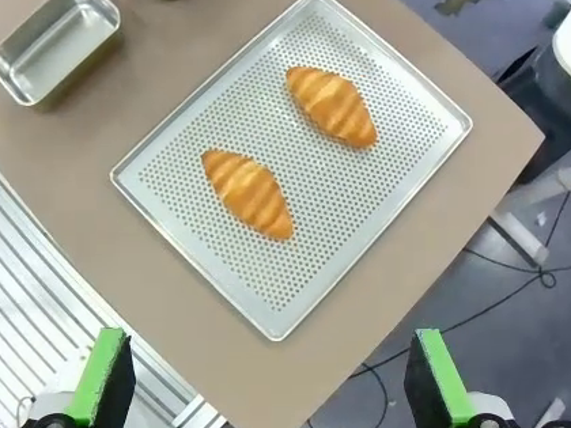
Relative to the camera, pixel 343,170 sits at a depth of 64.4cm.
Relative to the camera, pixel 386,14 sits at a depth of 68.9cm.
Relative to the camera, pixel 555,359 sits at a depth of 150.8cm.
